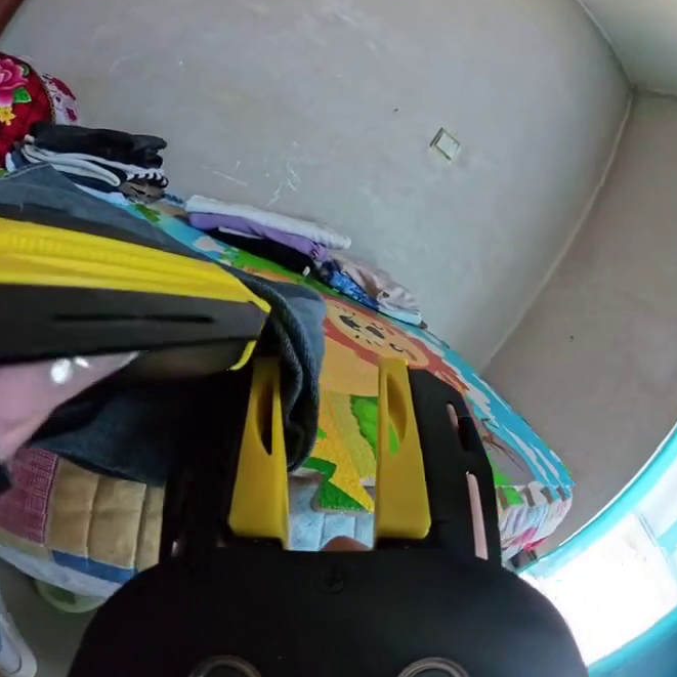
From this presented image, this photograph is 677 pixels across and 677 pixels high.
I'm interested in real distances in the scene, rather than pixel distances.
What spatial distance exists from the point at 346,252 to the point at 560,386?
144.3 centimetres

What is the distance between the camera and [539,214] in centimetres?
134.0

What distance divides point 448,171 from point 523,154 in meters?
0.501

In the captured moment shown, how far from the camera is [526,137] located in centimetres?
107.5

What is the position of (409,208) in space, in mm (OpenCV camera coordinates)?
(308, -569, 1168)

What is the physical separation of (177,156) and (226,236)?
512 mm

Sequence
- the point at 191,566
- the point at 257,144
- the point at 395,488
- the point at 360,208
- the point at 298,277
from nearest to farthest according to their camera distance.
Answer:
1. the point at 191,566
2. the point at 395,488
3. the point at 298,277
4. the point at 257,144
5. the point at 360,208

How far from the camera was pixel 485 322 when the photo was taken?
1.651m

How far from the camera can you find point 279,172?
3.193 ft

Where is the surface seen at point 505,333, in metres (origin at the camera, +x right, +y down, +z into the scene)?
(1.120, -0.048, 1.744)

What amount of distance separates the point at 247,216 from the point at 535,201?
1.522 metres

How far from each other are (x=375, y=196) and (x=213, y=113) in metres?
0.707

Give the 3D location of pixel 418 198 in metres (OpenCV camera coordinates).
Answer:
(0.349, -0.615, 1.153)

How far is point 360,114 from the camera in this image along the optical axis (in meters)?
0.922

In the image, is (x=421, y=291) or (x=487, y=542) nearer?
(x=487, y=542)

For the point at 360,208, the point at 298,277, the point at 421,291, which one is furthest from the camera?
the point at 421,291

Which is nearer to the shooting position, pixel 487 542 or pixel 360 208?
pixel 487 542

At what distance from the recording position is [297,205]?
3.458 feet

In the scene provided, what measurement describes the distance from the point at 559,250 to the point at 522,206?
510mm

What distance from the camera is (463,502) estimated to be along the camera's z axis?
0.061 meters

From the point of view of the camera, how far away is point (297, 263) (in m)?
0.787

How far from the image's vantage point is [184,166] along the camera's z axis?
0.860 meters

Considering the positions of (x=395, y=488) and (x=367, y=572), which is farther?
(x=395, y=488)
